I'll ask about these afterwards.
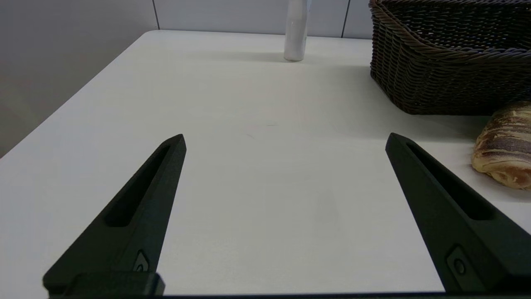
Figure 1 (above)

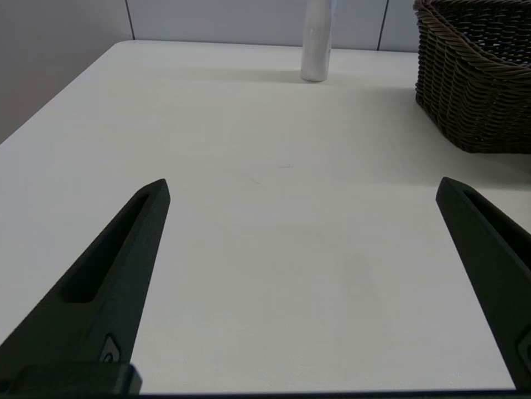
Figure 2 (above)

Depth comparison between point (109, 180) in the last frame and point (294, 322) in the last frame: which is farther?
I'd go with point (109, 180) in the last frame.
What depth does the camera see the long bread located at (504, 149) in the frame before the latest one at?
The long bread located at (504, 149) in the frame before the latest one sits about 25.7cm away.
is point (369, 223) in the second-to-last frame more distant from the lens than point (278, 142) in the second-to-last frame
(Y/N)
N
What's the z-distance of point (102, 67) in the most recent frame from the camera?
Approximately 51.1cm.
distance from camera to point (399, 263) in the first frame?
20.2cm from the camera.
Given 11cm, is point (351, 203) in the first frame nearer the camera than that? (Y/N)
N
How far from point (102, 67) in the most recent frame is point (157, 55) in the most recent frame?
~8.3cm
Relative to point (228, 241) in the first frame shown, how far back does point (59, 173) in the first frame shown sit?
I'd say 4.7cm.
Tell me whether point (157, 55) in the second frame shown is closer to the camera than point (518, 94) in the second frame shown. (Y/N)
N
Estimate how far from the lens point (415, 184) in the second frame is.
I'd estimate 31.4cm.
